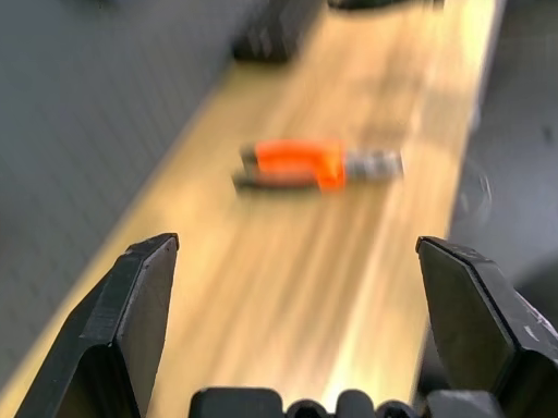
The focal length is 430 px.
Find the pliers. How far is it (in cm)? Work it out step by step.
Pixel: (277, 166)
Edges: (243, 165), (401, 165)
Apparent size = 401 - 243 = 158 px
True size ≈ 15.0 cm
Distance from the camera = focal length × true size / apparent size = 430 × 15.0 / 158 = 40.8 cm
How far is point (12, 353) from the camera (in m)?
0.328
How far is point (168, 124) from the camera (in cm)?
44.4
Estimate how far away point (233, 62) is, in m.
0.535
